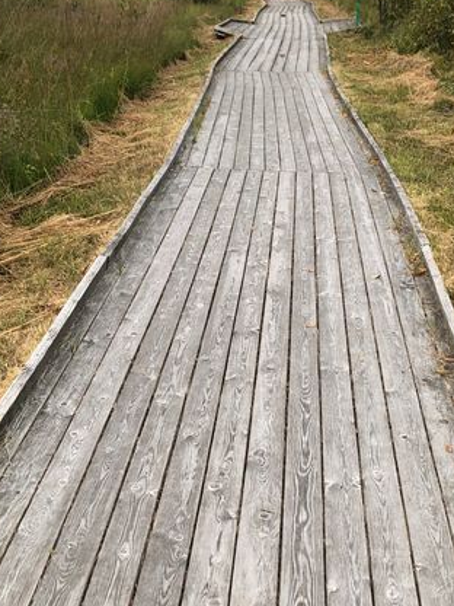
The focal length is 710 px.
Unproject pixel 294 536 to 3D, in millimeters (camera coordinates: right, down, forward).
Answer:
(253, 858, 2726)

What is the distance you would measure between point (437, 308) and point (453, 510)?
1.69 metres

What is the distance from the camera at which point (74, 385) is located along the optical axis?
3.60m

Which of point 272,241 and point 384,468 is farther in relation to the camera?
point 272,241

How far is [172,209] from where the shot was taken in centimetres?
588

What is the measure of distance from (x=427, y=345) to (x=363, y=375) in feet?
1.62

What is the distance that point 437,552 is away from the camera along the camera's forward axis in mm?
2674

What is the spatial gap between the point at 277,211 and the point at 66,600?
3.89 metres

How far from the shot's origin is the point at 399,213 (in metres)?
5.75

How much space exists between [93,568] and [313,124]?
7107 mm

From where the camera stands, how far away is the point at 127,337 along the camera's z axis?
401 centimetres

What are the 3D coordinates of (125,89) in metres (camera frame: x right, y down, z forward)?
(-1.33, -2.82, 9.16)

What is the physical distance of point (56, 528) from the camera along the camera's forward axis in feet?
9.10

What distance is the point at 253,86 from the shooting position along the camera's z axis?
1107cm

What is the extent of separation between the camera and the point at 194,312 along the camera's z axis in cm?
428

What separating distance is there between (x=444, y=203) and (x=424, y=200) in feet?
0.57

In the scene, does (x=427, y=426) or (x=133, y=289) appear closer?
(x=427, y=426)

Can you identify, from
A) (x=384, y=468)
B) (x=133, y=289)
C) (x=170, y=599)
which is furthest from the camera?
(x=133, y=289)

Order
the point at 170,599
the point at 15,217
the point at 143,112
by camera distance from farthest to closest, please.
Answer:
1. the point at 143,112
2. the point at 15,217
3. the point at 170,599

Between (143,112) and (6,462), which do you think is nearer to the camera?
(6,462)

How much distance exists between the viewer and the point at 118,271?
476 centimetres

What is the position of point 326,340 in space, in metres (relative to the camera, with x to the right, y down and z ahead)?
(0.56, 0.20, 3.99)

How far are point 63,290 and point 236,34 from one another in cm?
1406
